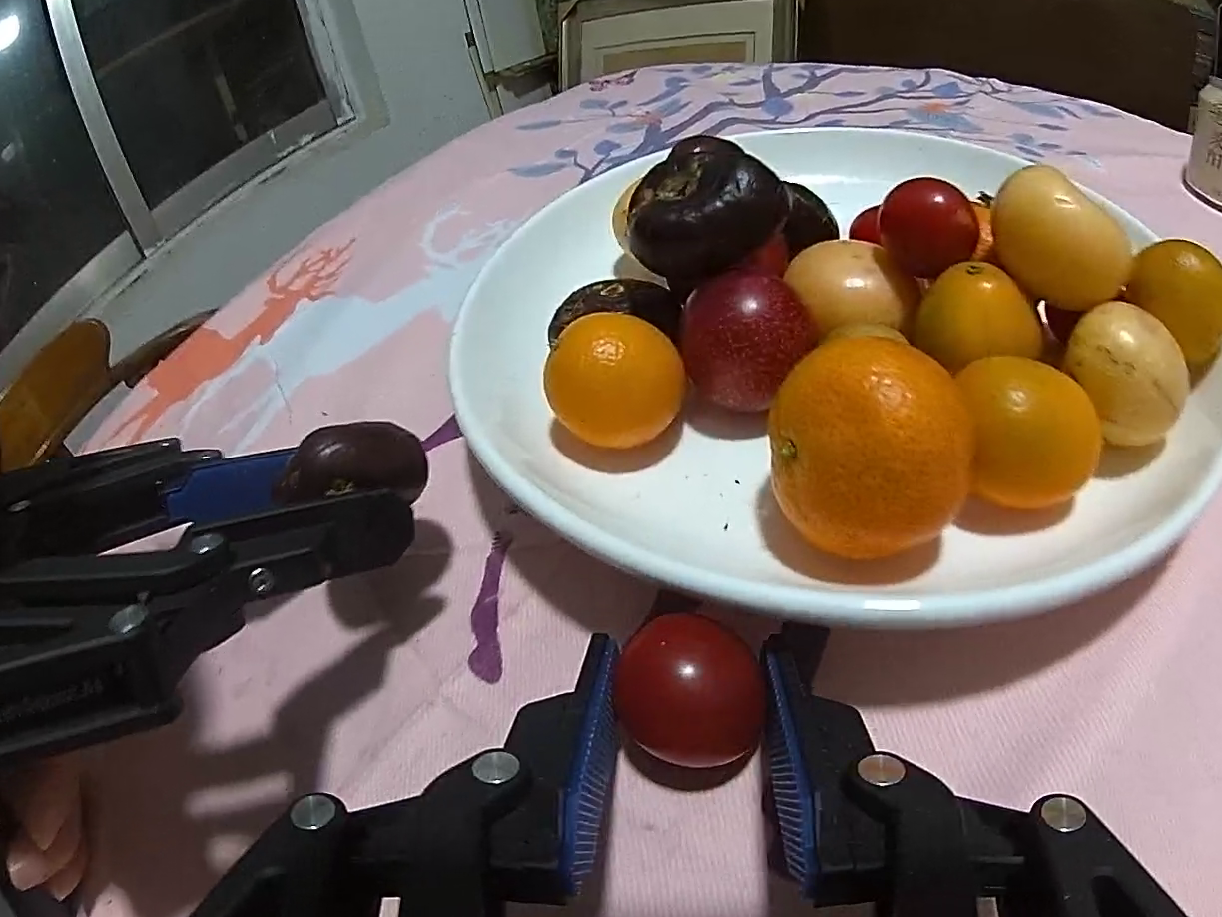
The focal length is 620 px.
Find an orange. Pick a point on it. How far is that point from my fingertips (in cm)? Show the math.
Where the fingertips would meet: pixel (696, 667), depth ≈ 12.9 cm
Orange: pixel (873, 442), depth ≈ 10.9 cm
Forward = object depth - fingertip depth = 10.9 - 12.9 = -2.0 cm
Right of the fingertips ≈ 3.2 cm
Down from the fingertips ≈ -4.7 cm
Distance = sqrt(forward^2 + right^2 + down^2) = sqrt((-2.0)^2 + 3.2^2 + (-4.7)^2) = 6.0 cm
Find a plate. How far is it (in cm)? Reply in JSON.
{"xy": [684, 513], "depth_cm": 15.3}
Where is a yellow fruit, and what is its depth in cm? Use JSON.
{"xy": [1055, 239], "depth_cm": 12.7}
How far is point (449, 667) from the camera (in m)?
0.14
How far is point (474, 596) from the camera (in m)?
0.16
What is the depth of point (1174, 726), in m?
0.10
